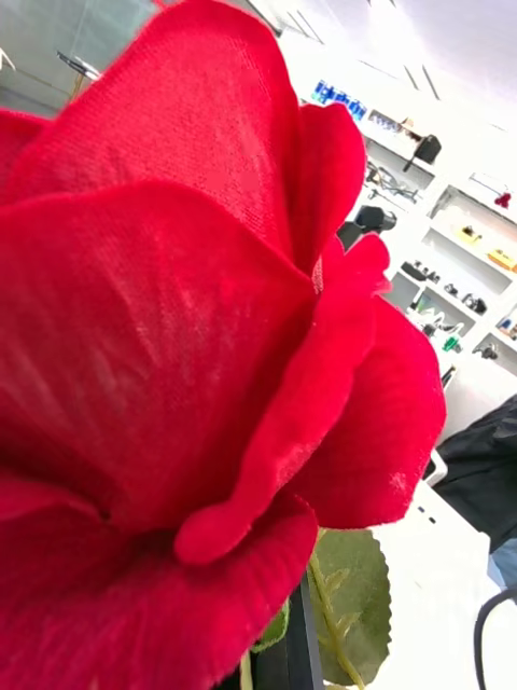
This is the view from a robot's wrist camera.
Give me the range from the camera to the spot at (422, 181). about 4.75 m
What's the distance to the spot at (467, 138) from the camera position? about 4.46 m
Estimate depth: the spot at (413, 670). about 0.57 m
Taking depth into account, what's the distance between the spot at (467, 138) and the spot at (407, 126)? about 0.65 m
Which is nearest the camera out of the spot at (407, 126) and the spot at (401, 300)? the spot at (401, 300)
